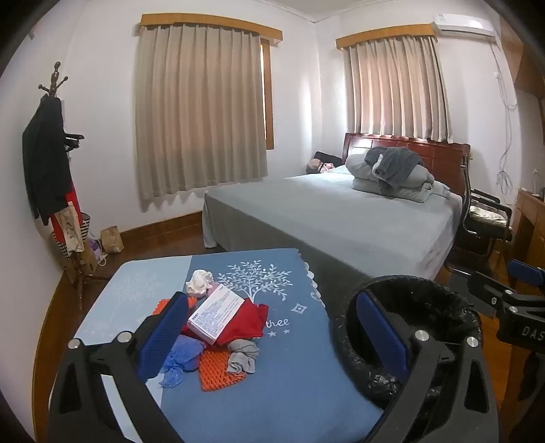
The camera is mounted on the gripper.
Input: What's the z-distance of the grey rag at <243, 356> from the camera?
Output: 27.9 centimeters
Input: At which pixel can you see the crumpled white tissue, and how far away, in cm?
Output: <200, 282>, 43.8 centimeters
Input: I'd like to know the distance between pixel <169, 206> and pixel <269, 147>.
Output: 147.1 centimeters
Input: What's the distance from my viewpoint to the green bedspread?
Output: No green bedspread in view, so I can't say.
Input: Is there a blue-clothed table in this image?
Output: Yep
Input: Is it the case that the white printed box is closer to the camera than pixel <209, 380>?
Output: Nope
